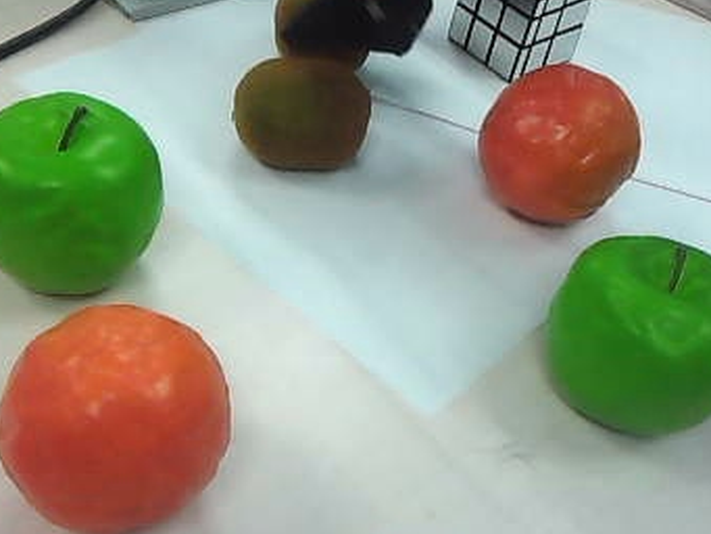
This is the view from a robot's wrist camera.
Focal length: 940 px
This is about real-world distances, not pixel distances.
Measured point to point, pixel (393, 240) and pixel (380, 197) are 3.3 centimeters apart.
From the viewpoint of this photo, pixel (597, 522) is 36.8 centimeters away.
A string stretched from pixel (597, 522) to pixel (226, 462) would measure 14.5 centimeters.
